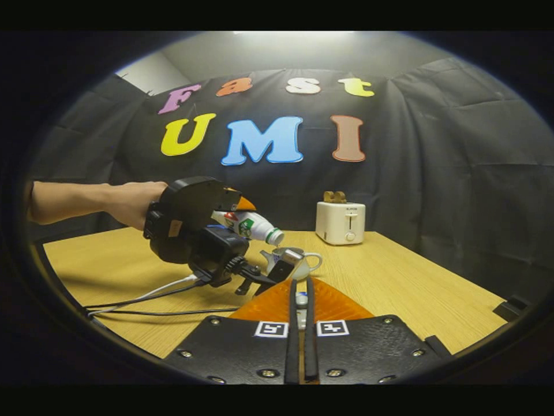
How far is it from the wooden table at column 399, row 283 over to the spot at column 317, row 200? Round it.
About 55 centimetres.

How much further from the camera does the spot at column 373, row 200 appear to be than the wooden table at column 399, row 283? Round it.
About 48 centimetres.

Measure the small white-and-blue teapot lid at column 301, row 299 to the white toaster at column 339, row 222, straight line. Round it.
About 47 centimetres.

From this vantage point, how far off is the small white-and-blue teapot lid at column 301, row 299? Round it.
About 10 centimetres.

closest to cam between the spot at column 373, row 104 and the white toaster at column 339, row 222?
The white toaster at column 339, row 222.

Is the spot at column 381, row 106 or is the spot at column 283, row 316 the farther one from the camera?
The spot at column 381, row 106.

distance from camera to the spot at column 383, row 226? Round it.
About 69 centimetres.

